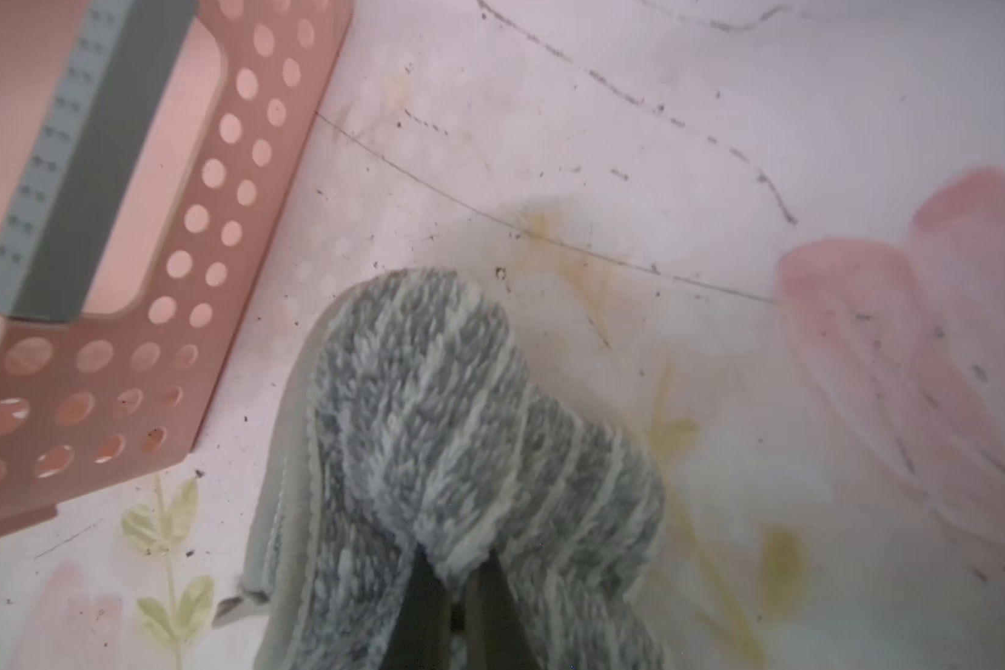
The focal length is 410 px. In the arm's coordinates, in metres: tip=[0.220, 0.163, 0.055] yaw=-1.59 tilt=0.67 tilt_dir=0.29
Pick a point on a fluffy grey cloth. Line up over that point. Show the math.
Fluffy grey cloth: pixel (423, 449)
Spot straight below the gripper: (454, 548)
Offset right in the image: about -0.001 m
Offset up in the image: about 0.023 m
Image right, in the arm's axes = (cos(yaw), sin(yaw)) = (cos(-1.59), sin(-1.59)) = (-0.019, -1.000)
Image up, in the arm's axes = (-sin(yaw), cos(yaw)) = (1.000, -0.019)
Move = offset right * image right + offset up * image up = -0.001 * (-0.019, -1.000) + 0.023 * (1.000, -0.019) = (0.023, 0.001) m
New position = tip + move = (0.220, 0.163) + (0.023, 0.001) = (0.243, 0.164) m
Distance to move = sqrt(0.023^2 + 0.001^2) = 0.023 m
Lined up already (within 0.02 m)? 0.023 >= 0.02, so no
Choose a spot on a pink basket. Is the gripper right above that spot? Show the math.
Pink basket: pixel (22, 411)
Spot straight below the gripper: (454, 548)
Offset right in the image: about -0.105 m
Offset up in the image: about 0.028 m
Image right, in the arm's axes = (cos(yaw), sin(yaw)) = (cos(-1.59), sin(-1.59)) = (-0.019, -1.000)
Image up, in the arm's axes = (-sin(yaw), cos(yaw)) = (1.000, -0.019)
Move = offset right * image right + offset up * image up = -0.105 * (-0.019, -1.000) + 0.028 * (1.000, -0.019) = (0.030, 0.104) m
New position = tip + move = (0.220, 0.163) + (0.030, 0.104) = (0.250, 0.267) m
Distance to move = sqrt(0.030^2 + 0.104^2) = 0.108 m
Lined up (within 0.02 m)? 0.108 >= 0.02, so no
